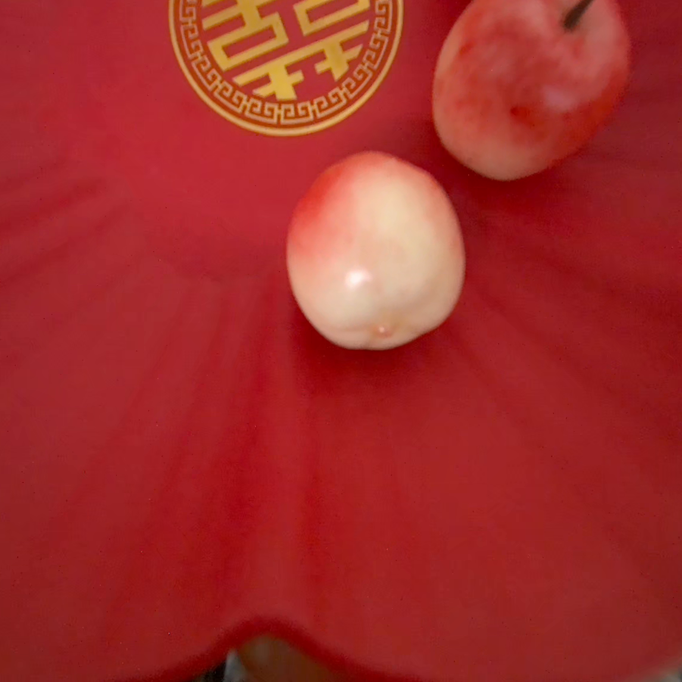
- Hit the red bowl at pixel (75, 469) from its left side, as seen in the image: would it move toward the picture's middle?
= yes
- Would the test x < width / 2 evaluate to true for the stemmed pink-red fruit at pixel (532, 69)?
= no
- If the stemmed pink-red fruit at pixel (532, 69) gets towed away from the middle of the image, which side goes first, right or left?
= right
